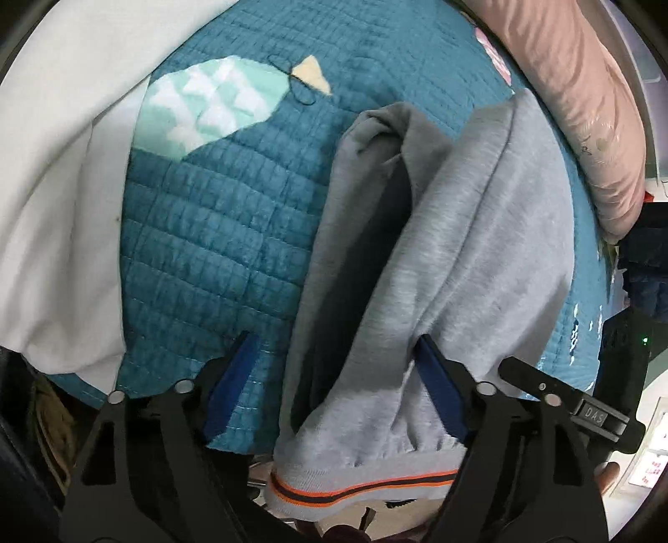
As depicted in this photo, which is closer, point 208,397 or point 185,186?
point 208,397

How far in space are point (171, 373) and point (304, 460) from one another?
9.3 centimetres

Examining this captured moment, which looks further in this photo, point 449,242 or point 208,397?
point 449,242

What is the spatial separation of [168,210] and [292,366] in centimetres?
11.2

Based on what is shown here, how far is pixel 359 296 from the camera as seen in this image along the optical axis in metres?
0.145

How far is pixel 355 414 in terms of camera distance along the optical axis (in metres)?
0.115

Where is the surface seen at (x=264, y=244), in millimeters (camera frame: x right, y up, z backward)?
(-38, 14, -134)

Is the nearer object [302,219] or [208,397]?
[208,397]

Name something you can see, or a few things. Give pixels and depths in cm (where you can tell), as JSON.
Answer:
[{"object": "grey sweatshirt", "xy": [471, 259], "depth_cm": 10.2}, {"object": "teal quilt", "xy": [217, 250], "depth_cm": 12.5}, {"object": "white duvet", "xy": [54, 175]}, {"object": "pink pillow", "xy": [575, 96]}]

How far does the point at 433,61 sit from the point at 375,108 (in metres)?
0.123

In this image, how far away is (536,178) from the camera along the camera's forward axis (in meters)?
0.095

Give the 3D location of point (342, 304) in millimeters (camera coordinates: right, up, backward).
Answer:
(5, -19, -146)

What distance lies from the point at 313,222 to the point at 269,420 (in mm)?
130

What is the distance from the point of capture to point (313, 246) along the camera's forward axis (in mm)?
144

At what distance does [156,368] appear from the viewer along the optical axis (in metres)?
0.114

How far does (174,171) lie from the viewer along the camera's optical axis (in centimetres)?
11.4

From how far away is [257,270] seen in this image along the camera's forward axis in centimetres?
13.3

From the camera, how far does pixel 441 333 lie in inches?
4.64
